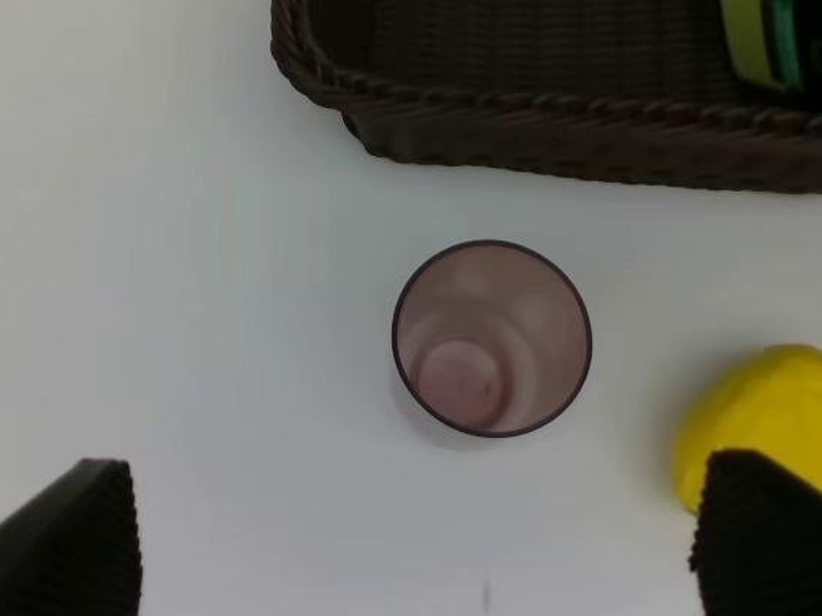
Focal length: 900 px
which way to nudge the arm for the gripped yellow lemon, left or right right
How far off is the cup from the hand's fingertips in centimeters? 28.7 cm
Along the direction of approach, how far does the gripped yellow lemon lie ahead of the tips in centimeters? 19.5 cm
